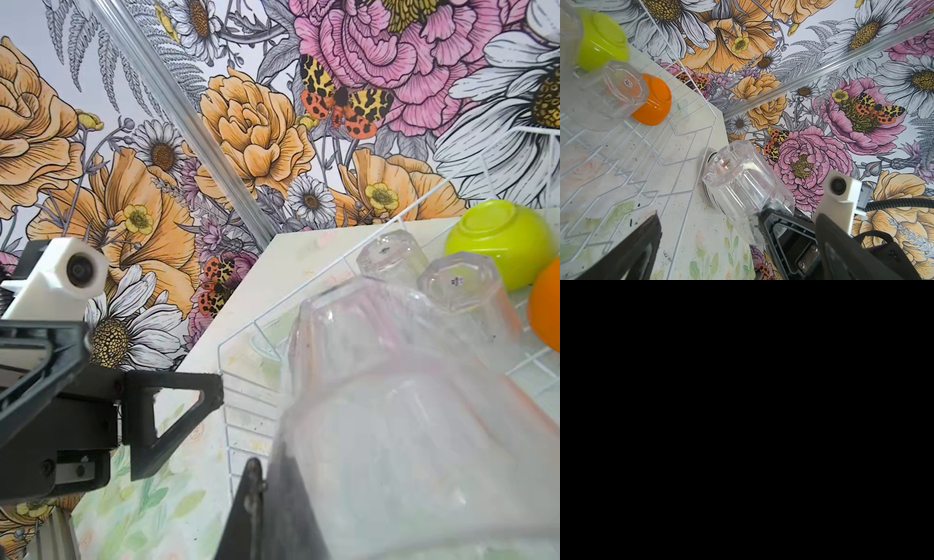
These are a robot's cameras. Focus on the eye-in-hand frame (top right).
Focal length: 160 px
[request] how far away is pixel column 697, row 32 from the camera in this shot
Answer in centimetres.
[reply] 44.3 cm.
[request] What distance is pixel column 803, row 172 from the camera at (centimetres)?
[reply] 72.4 cm.
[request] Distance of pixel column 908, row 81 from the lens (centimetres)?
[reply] 64.5 cm.
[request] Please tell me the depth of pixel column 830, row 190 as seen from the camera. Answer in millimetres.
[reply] 212 mm.
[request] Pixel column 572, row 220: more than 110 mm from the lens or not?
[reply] Yes.
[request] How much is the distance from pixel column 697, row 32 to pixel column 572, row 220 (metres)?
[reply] 0.472 m.
